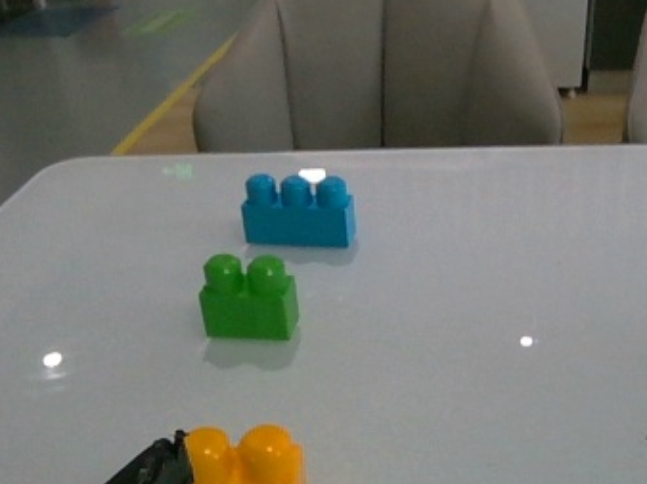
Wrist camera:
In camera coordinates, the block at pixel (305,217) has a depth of 67.0 centimetres.
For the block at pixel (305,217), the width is 6.3 centimetres.
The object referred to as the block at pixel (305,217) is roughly 10.0 centimetres long.
